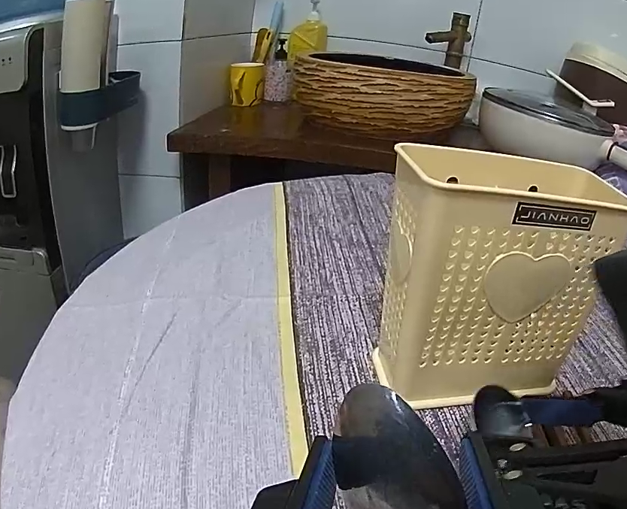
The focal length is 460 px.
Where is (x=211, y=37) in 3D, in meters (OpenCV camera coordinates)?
(-0.247, -0.496, 0.954)

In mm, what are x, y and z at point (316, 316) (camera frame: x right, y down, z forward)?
(2, 49, 366)

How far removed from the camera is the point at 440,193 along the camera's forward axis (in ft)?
0.683

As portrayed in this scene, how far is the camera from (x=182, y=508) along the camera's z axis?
21.3 cm

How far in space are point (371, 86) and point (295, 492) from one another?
0.791m

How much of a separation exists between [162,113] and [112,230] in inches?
11.64

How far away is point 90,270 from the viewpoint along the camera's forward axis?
0.899 metres

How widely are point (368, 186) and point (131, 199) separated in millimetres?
661

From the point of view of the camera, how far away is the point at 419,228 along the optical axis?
225mm

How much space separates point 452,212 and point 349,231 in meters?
0.286

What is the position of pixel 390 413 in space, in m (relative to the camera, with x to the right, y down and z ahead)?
(0.019, 0.040, 0.109)

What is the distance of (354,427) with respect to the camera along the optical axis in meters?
0.113

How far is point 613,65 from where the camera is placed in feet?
2.727

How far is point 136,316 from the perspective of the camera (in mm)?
357

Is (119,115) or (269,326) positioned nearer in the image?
(269,326)

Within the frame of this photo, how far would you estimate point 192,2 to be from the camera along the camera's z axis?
0.828 m

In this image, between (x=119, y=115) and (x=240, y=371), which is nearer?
(x=240, y=371)

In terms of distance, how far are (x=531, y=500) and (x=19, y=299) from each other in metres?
1.018

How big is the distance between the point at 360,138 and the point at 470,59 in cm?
49.9

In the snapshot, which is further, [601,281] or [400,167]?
[400,167]

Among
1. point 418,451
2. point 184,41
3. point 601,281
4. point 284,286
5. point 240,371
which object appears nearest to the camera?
point 418,451

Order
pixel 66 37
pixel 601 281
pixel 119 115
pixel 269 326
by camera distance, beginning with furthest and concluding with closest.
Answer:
pixel 119 115, pixel 66 37, pixel 269 326, pixel 601 281

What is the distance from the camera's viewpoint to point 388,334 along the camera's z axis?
29.5cm
